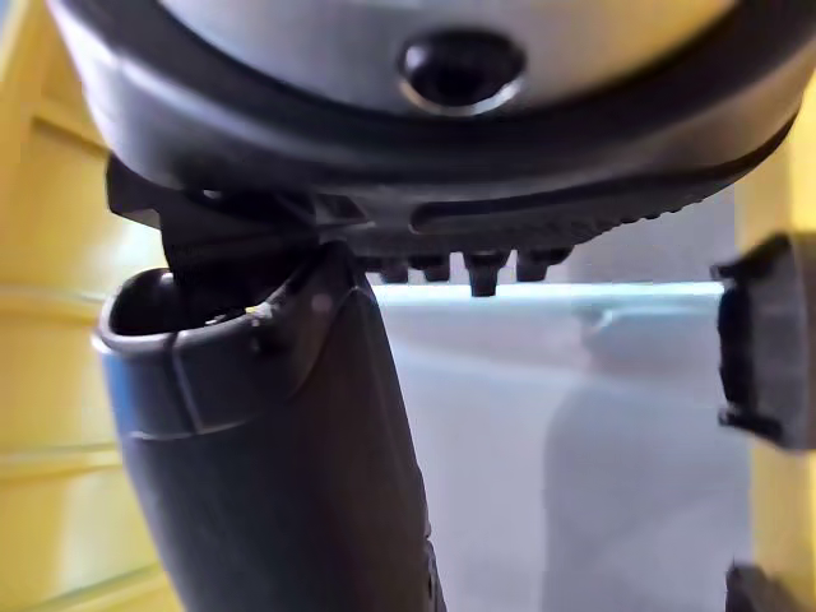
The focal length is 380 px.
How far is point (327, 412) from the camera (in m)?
0.059
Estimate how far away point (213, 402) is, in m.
0.052
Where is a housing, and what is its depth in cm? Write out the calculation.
Pixel: (765, 338)
Opposite edges: (764, 240), (764, 437)
Span in pixels = 437 − 240 = 197 px
Actual span ≈ 4.7 cm
Distance from the camera = focal length × actual span / span in pixels = 380 × 4.7 / 197 = 9.1 cm
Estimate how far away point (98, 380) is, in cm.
18.3
